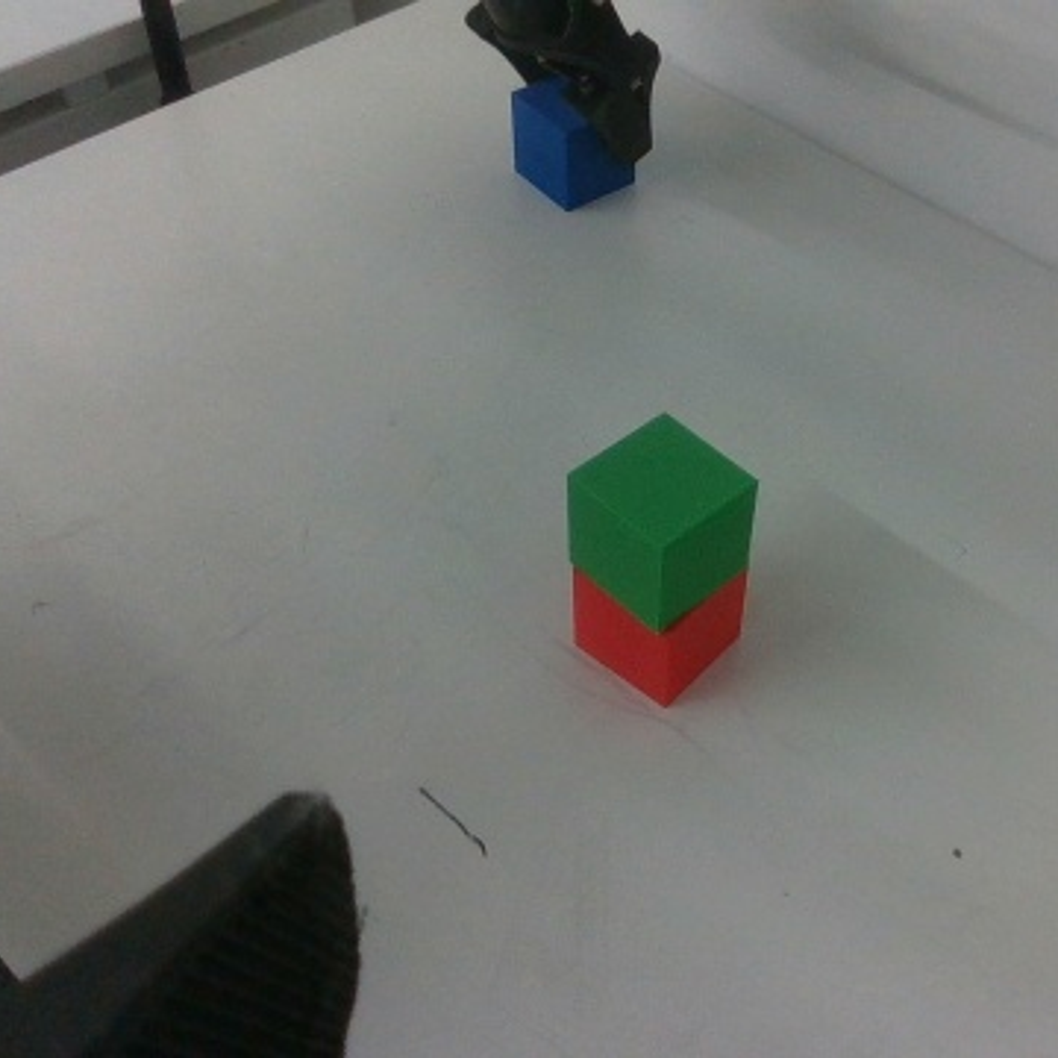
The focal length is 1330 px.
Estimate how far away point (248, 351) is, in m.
0.663
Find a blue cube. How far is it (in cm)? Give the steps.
Pixel: (568, 166)
Edge pixels: (515, 96), (598, 196)
Size in the image = sqrt((598 - 515)^2 + (196 - 96)^2) = 130 px
Actual size ≈ 6.9 cm
Depth = focal length * actual size / size in the image = 1330 * 6.9 / 130 = 70.6 cm
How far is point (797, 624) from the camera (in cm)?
57.2
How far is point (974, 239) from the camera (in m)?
0.750
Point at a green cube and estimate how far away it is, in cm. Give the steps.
Pixel: (662, 498)
Edge pixels: (592, 462), (730, 577)
Size in the image = sqrt((730 - 592)^2 + (577 - 462)^2) = 180 px
Actual size ≈ 7.1 cm
Depth = focal length * actual size / size in the image = 1330 * 7.1 / 180 = 52.5 cm
